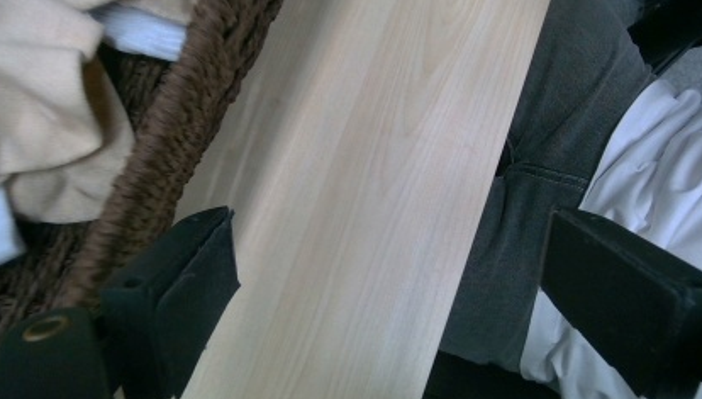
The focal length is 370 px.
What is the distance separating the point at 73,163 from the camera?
0.166 m

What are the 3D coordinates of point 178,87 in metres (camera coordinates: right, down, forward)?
(-0.043, -0.028, 0.091)

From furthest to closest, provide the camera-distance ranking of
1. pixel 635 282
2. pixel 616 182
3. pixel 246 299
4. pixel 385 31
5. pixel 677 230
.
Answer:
1. pixel 616 182
2. pixel 677 230
3. pixel 385 31
4. pixel 246 299
5. pixel 635 282

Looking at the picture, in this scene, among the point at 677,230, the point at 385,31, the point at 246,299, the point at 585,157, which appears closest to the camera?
the point at 246,299

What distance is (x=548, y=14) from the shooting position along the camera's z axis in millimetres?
338

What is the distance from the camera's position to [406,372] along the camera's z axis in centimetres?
22.6

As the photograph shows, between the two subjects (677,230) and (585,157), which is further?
(585,157)

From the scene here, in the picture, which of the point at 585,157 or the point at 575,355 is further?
the point at 585,157

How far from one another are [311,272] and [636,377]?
162mm

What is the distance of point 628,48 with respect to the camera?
14.31 inches

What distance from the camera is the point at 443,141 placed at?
9.41 inches

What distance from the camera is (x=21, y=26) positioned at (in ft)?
0.477

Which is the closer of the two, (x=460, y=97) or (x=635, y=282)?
(x=635, y=282)

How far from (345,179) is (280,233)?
4.9cm

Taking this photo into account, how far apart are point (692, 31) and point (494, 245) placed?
360mm

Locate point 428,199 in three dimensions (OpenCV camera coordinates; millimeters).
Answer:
(49, 0, 234)

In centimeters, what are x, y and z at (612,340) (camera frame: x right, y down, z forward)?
(5.3, 2.9, 7.4)

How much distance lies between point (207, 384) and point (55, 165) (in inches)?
5.09

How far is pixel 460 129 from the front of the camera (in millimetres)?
243

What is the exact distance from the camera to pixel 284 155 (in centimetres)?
20.8

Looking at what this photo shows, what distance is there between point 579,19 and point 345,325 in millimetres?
351

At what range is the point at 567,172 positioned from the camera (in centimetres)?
34.8

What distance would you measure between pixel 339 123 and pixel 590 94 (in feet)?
0.914
